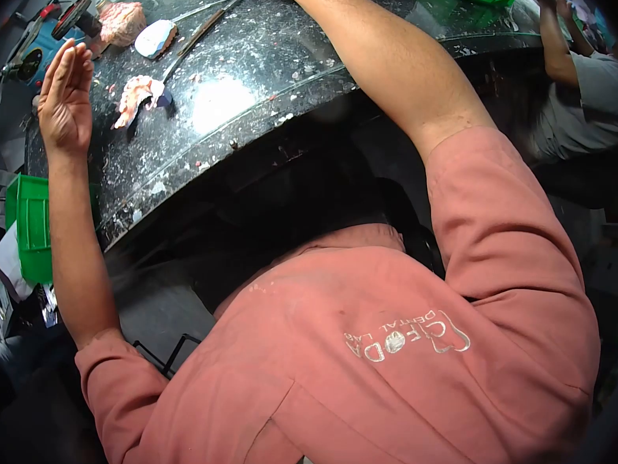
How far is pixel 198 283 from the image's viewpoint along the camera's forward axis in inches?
18.60

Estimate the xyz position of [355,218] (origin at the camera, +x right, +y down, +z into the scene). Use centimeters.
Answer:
(8.2, -2.3, 42.2)

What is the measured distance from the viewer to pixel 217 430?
131 mm

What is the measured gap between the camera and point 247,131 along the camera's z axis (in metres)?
0.221

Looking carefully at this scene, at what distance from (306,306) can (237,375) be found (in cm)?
9.3

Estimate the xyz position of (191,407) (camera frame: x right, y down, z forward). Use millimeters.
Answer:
(-104, 156, 155)

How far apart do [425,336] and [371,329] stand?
47 millimetres

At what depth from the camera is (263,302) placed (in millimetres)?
280

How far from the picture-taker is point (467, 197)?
14.2cm

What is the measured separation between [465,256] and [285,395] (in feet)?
0.538

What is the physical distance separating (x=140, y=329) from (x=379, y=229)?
1.318 metres

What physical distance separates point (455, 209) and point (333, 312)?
0.419 ft

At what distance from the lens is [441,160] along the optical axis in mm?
164

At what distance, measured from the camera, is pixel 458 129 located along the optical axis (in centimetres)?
15.5

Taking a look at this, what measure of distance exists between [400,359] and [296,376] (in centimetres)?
8.1

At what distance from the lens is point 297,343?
207 millimetres

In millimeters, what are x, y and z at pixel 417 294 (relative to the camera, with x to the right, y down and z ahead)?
(93, 53, 188)

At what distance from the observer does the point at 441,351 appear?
4.94 inches
